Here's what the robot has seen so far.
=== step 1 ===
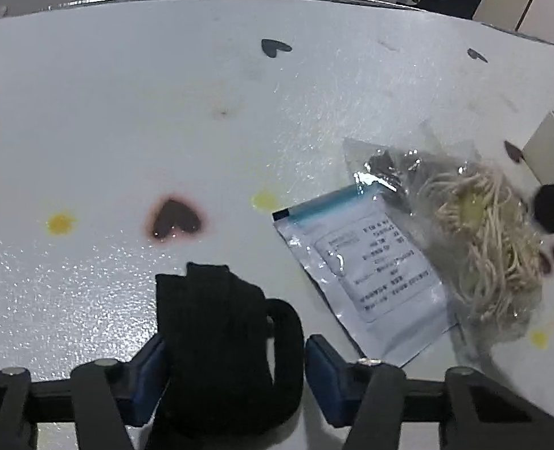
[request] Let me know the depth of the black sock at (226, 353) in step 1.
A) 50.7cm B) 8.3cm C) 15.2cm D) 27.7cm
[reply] C) 15.2cm
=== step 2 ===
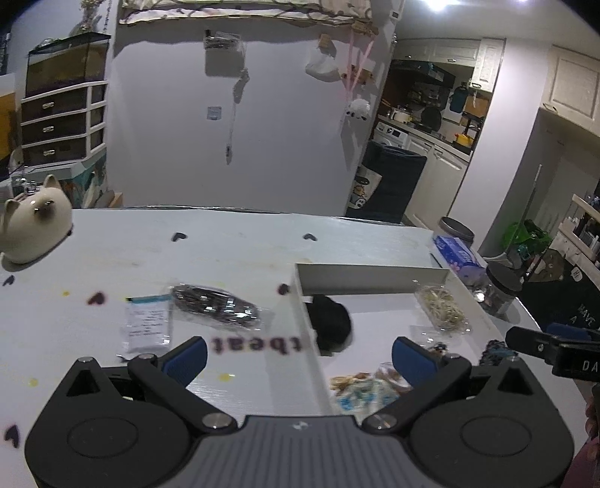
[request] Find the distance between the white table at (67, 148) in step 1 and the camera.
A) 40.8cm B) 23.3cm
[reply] B) 23.3cm
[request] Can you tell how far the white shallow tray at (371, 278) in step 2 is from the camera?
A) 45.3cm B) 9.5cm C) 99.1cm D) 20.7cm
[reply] A) 45.3cm
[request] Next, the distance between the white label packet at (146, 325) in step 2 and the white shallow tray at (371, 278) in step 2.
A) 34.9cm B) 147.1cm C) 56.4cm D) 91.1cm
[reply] A) 34.9cm
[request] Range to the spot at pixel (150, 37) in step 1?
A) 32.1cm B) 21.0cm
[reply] A) 32.1cm
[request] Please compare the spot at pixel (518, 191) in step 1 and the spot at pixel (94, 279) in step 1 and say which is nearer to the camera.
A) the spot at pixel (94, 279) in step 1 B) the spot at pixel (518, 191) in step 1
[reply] A) the spot at pixel (94, 279) in step 1
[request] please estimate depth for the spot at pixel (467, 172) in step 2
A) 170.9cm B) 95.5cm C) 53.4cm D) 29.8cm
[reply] A) 170.9cm
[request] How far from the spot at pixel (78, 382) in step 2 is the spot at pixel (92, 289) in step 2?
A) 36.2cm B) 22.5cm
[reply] A) 36.2cm
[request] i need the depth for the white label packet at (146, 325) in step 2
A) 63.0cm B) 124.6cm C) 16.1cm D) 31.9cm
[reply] D) 31.9cm
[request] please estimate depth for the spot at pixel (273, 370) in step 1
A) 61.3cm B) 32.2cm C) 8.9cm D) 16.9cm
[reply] D) 16.9cm
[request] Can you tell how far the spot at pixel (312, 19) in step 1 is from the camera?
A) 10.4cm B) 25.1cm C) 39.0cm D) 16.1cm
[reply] C) 39.0cm
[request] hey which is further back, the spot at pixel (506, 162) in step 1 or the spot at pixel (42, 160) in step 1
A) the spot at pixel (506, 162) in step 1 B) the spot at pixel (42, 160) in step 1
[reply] A) the spot at pixel (506, 162) in step 1
